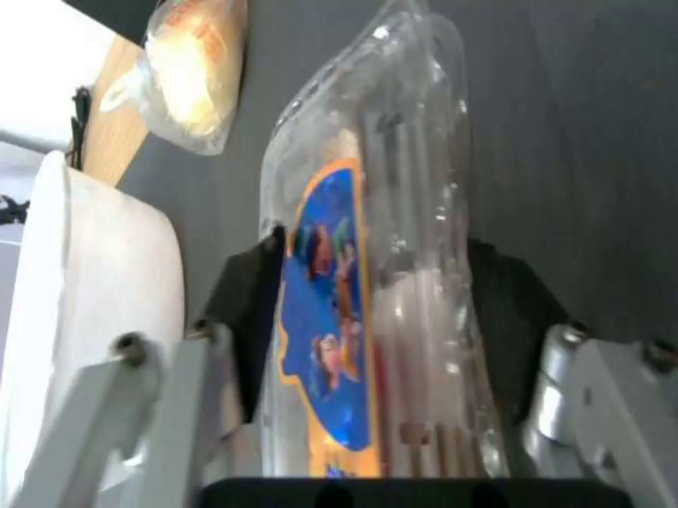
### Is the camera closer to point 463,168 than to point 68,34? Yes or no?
Yes

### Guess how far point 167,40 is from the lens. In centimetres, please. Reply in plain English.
From where the picture was taken, point 167,40 is about 24.3 cm away.

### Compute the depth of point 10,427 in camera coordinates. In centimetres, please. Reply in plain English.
The image puts point 10,427 at a depth of 32.0 cm.

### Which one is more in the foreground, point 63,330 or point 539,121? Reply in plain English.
Weighing point 63,330 against point 539,121 for camera distance, the nearer is point 539,121.

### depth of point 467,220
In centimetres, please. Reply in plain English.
Along the camera's viewing axis, point 467,220 is 14.1 cm out.

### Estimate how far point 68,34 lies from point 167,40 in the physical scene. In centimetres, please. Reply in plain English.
The Euclidean distance from point 167,40 to point 68,34 measures 51.2 cm.

